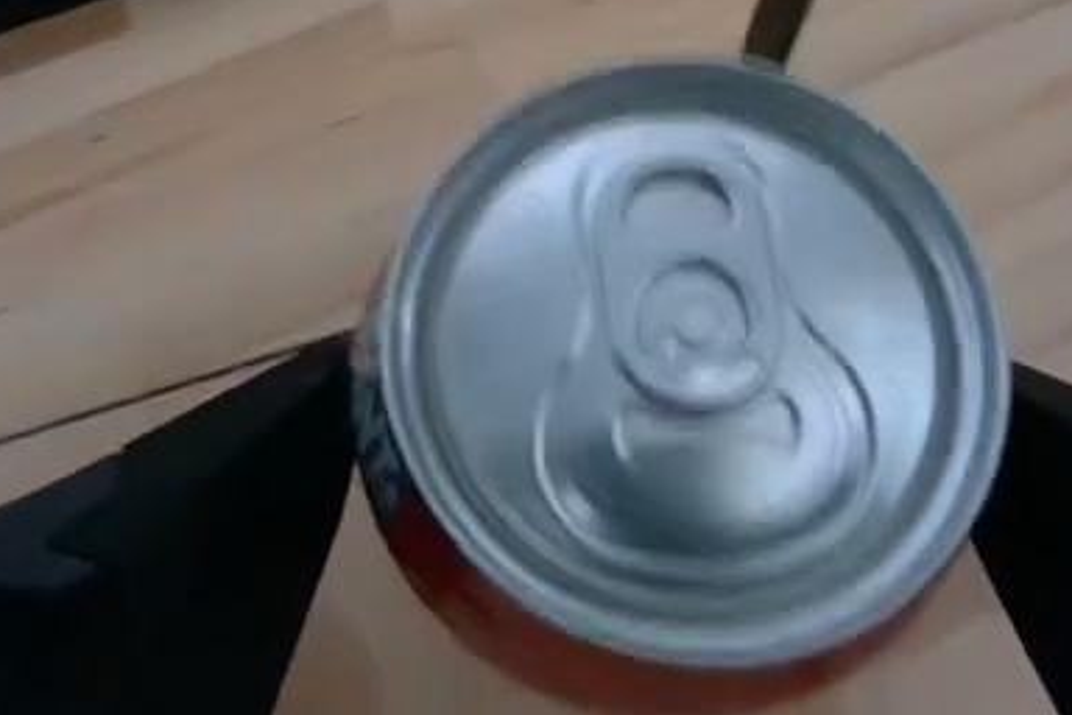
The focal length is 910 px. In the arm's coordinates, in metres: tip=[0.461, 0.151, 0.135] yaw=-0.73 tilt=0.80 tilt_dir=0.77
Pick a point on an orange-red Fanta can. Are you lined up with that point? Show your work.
Orange-red Fanta can: at (693, 347)
Where the gripper would land, going straight down: (657, 387)
Gap right in the picture ≈ -0.002 m
Gap up in the picture ≈ -0.006 m (as if seen from straight overhead; perspective puts the point's pixel above the landing spot)
Picture right, in the arm's axes = (cos(yaw), sin(yaw)) = (cos(-0.73), sin(-0.73)) = (0.745, -0.667)
Picture up, in the arm's axes = (-sin(yaw), cos(yaw)) = (0.667, 0.745)
Move = gap right × picture right + gap up × picture up = -0.002 × (0.745, -0.667) + (-0.006) × (0.667, 0.745) = (-0.005, -0.003) m
New position = tip + move = (0.461, 0.151) + (-0.005, -0.003) = (0.456, 0.148) m
Distance to move = √((-0.005)² + (-0.003)²) = 0.006 m
Lined up (within 0.02 m)? 0.006 < 0.02, so yes
